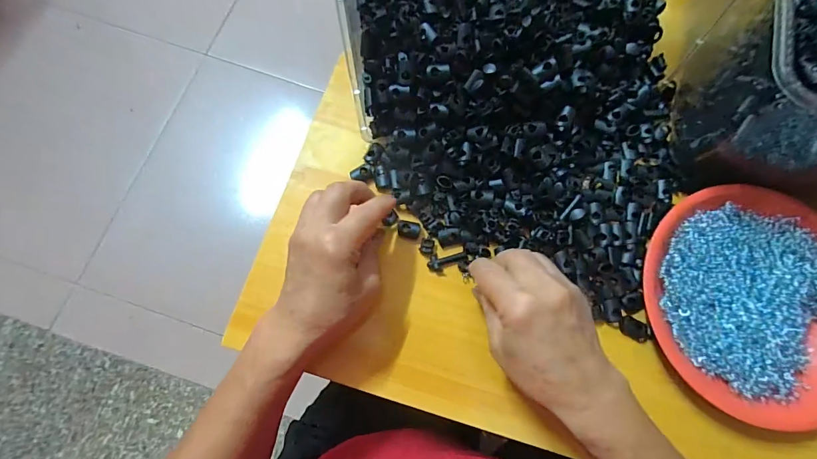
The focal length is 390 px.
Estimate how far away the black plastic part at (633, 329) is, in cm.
33.0
